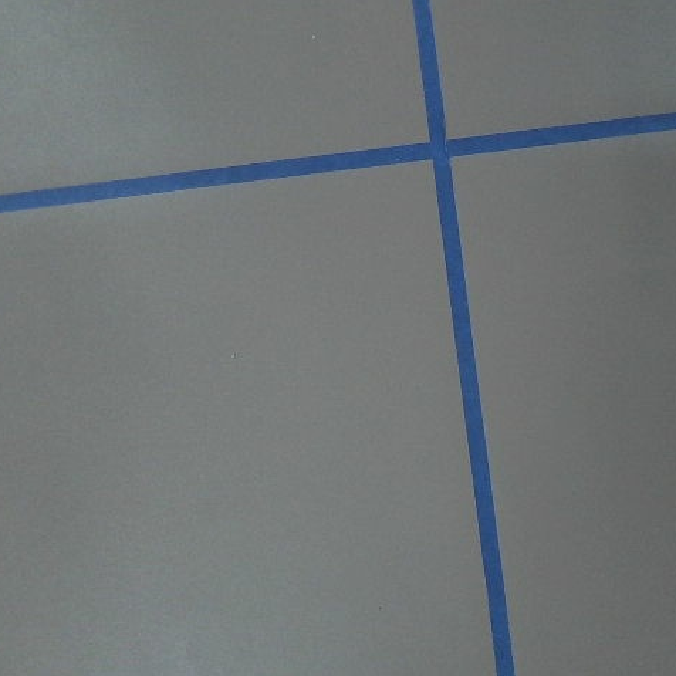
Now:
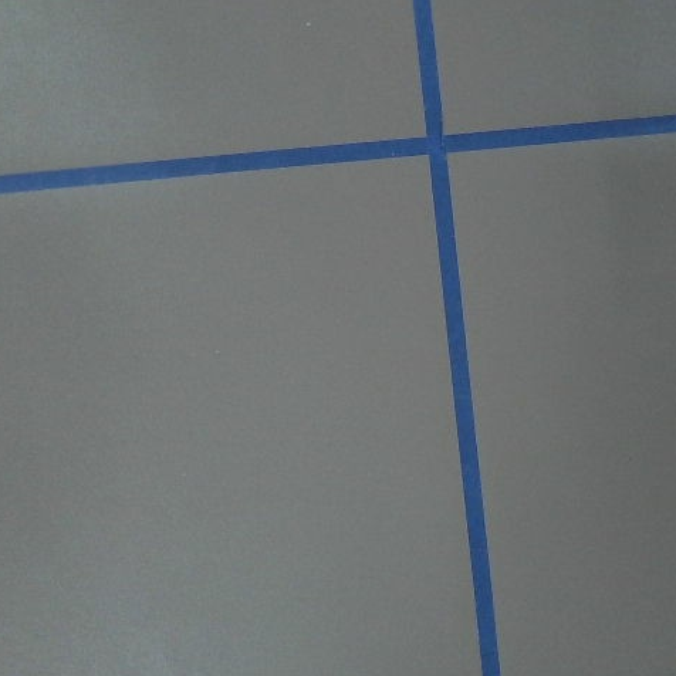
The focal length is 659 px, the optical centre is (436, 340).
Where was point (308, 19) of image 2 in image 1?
[313, 32]
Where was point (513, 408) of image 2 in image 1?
[520, 405]
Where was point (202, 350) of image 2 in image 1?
[217, 354]
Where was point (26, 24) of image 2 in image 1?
[45, 47]
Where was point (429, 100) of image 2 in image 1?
[431, 106]
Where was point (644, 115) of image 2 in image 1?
[643, 114]
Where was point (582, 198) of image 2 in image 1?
[584, 197]
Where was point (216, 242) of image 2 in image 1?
[229, 250]
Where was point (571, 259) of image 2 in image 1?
[574, 257]
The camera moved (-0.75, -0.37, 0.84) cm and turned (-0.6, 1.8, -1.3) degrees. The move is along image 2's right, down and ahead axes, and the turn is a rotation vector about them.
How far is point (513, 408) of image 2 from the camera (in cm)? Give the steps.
In image 1: (520, 405)
Lens distortion: small
Without the rotation = (520, 405) rotated by (0.6, -1.8, 1.3) degrees = (498, 399)
Shift in x = 498 - 513 = -15 px
Pixels from centre = 498 - 436 = 62 px
Depth = (focal length · move right - pixels from centre · move ahead) / shift = (659 · (-0.75) - 62 · 0.84) / (-15) = (-494.25 - 52.08) / (-15) = -546.33 / (-15) = 36.4 cm
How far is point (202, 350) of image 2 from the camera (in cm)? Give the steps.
In image 1: (217, 354)
Lens distortion: small
Without the rotation = (217, 354) rotated by (0.6, -1.8, 1.3) degrees = (194, 342)
Shift in x = 194 - 202 = -8 px, too small to triangulate
Depth ≈ 36.3 cm
